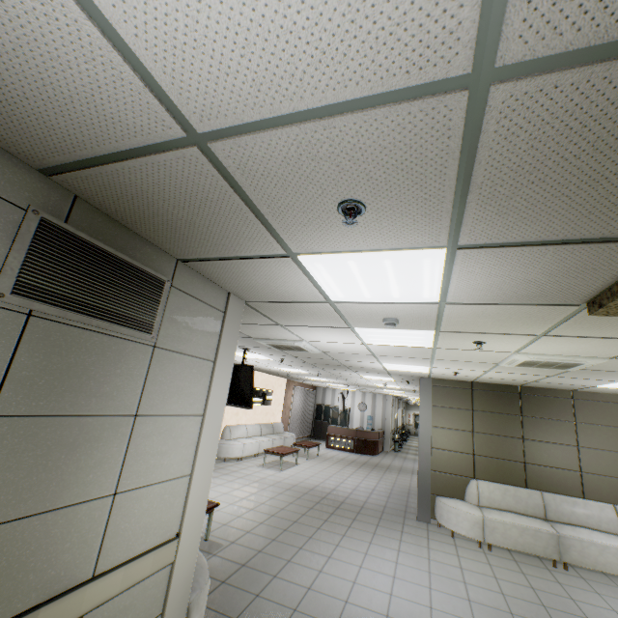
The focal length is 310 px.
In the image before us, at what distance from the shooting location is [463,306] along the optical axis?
2.68 metres

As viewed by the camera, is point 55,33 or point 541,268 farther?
point 541,268

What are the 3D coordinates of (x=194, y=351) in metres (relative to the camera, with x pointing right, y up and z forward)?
(-1.00, -0.37, 2.69)

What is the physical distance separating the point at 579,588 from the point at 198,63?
319 inches

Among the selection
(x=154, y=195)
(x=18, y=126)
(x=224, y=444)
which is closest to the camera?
(x=18, y=126)

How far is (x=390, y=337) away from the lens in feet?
13.6

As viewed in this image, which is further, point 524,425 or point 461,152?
point 524,425

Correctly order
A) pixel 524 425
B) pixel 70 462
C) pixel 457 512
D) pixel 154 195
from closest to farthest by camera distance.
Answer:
1. pixel 154 195
2. pixel 70 462
3. pixel 457 512
4. pixel 524 425

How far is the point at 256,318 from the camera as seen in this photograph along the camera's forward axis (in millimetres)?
4035

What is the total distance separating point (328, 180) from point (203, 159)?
21.7 inches

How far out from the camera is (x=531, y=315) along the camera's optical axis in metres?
2.68

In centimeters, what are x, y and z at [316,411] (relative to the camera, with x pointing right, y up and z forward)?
(47, -670, 2012)

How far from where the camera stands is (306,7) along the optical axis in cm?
77

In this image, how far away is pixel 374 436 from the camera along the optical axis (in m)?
16.4

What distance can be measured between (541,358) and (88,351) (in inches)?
193

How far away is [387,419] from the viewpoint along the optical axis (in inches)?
750

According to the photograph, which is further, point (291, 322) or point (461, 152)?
point (291, 322)

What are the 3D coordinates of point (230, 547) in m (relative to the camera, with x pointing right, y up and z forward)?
(-1.23, -3.74, 4.84)

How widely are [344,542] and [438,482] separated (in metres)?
2.98

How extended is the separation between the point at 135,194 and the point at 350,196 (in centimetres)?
114

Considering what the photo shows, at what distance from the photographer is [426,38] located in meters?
0.81

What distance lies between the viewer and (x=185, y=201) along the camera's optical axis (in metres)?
1.66

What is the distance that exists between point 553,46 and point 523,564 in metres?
7.85
